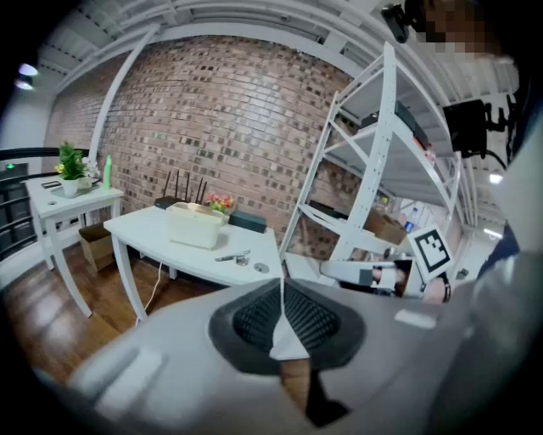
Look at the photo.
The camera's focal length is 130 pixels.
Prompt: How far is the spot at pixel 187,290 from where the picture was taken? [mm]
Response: 768 mm

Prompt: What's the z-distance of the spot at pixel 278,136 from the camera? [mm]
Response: 813 mm

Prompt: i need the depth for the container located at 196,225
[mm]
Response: 409 mm

